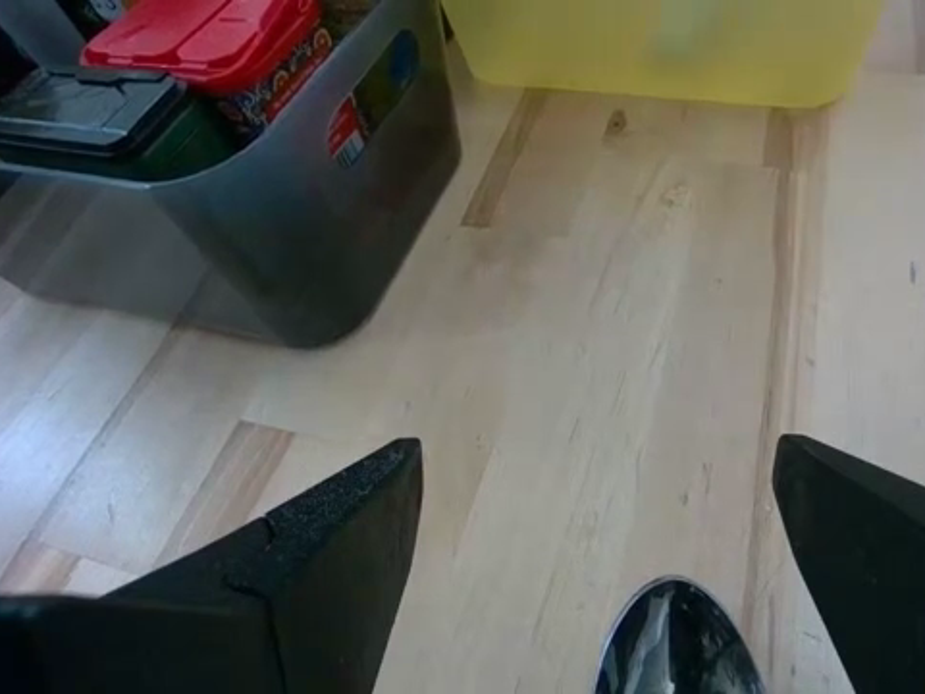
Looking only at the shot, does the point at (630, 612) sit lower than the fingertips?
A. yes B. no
A. yes
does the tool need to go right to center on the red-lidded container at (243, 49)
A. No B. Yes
A. No
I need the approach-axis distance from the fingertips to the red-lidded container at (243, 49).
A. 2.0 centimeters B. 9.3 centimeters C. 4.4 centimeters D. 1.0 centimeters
B. 9.3 centimeters
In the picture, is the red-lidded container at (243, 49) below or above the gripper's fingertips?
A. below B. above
B. above
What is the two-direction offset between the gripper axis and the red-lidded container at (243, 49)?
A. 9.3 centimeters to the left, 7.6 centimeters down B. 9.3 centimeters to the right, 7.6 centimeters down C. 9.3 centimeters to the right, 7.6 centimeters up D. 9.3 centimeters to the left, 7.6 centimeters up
D. 9.3 centimeters to the left, 7.6 centimeters up
